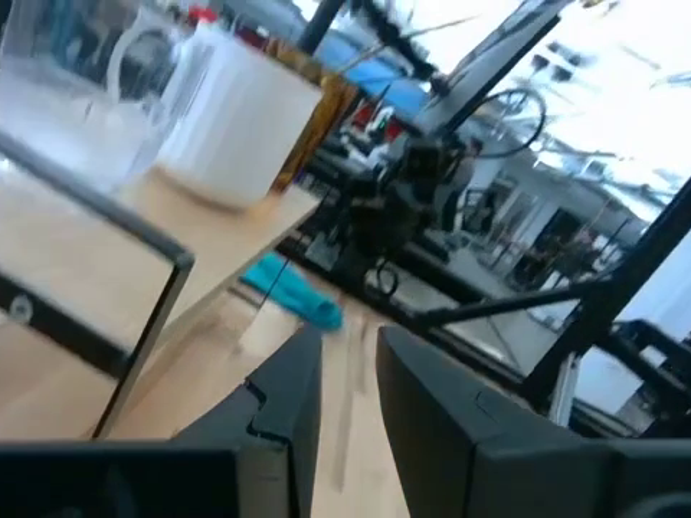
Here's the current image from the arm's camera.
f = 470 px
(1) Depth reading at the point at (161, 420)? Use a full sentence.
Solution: The point at (161, 420) lies at roughly 11.3 inches from the camera.
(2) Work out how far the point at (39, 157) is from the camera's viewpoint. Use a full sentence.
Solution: The point at (39, 157) has a depth from the camera of 5.1 inches.
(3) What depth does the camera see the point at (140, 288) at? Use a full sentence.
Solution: From the lens, the point at (140, 288) is about 6.5 inches away.
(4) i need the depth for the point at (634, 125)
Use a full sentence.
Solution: The range from the camera to the point at (634, 125) is 174.7 inches.
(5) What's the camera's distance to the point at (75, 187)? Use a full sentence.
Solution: From the viewpoint of this photo, the point at (75, 187) is 5.0 inches away.
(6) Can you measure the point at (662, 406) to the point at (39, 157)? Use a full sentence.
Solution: The real-world distance between the point at (662, 406) and the point at (39, 157) is approximately 38.1 inches.
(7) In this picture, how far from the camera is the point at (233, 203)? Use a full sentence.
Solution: In this image, the depth of the point at (233, 203) is roughly 12.2 inches.
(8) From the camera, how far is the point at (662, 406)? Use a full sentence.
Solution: Looking through the camera, the point at (662, 406) is about 32.2 inches away.
